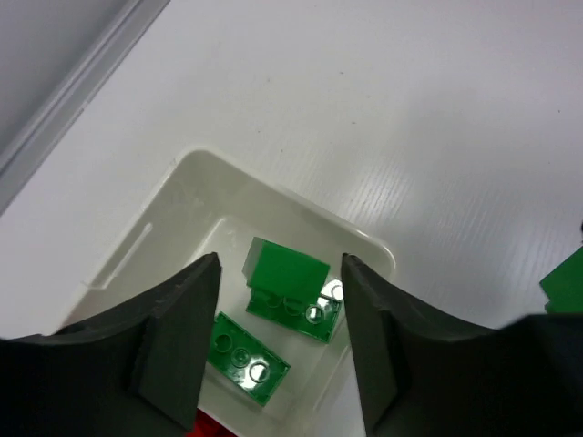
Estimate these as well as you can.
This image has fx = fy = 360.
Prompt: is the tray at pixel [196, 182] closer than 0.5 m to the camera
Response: Yes

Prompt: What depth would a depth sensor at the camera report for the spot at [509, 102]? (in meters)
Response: 0.315

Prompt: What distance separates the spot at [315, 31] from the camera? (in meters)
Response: 0.347

